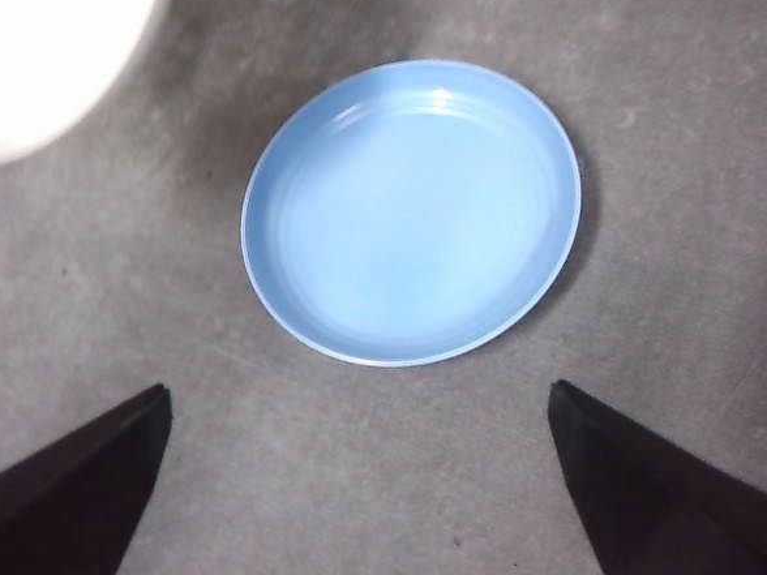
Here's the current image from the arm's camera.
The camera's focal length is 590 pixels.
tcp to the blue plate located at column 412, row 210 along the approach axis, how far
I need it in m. 0.244 metres.
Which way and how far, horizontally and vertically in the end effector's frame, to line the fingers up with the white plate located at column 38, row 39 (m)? 0.167 metres left, 0.068 metres up.
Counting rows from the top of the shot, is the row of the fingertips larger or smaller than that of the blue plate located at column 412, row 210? Larger.
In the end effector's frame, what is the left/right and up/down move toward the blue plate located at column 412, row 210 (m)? 0.032 metres right, 0.030 metres down.
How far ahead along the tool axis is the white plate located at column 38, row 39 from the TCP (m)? 0.223 metres.
